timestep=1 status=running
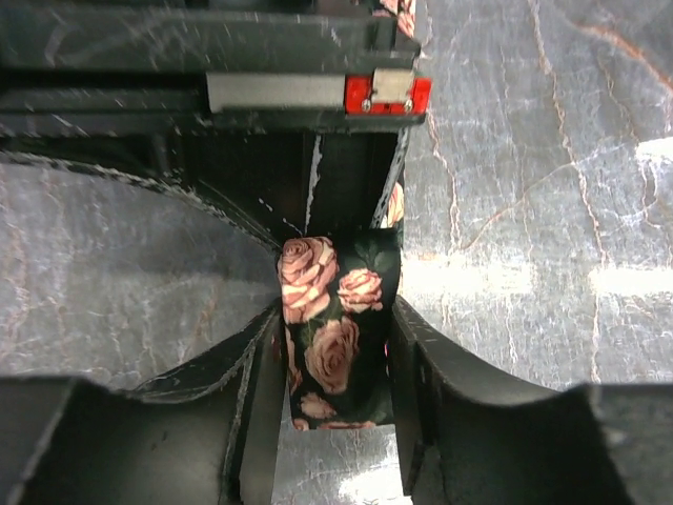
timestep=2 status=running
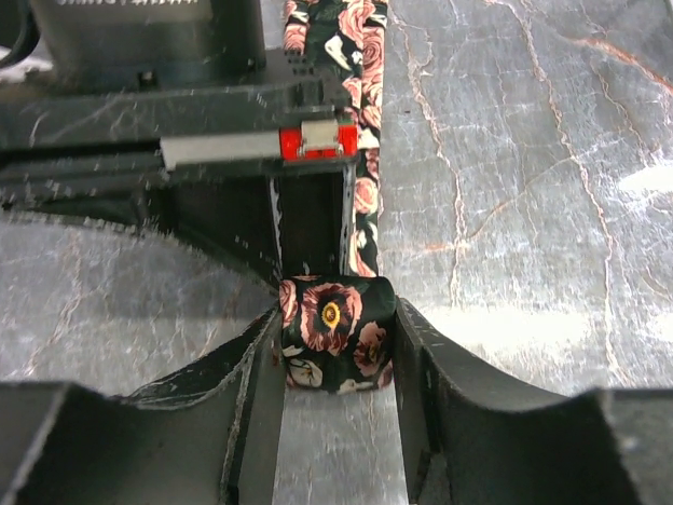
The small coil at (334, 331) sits 13.6 cm from the camera.
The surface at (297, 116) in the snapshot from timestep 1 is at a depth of 9.0 cm.
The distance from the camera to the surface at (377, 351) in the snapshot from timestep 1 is 13.3 cm.
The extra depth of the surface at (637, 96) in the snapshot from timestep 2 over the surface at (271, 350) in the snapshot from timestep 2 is 12.1 cm.
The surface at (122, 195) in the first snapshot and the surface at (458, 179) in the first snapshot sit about 15.1 cm from each other.
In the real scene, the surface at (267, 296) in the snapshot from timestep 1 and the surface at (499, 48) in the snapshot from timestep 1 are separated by 17.2 cm, point to point.
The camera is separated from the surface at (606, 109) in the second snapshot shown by 22.7 cm.
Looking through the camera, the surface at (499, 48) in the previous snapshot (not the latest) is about 21.3 cm away.
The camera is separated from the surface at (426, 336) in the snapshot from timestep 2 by 10.5 cm.
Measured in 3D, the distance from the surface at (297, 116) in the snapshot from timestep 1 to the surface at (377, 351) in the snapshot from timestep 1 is 7.8 cm.
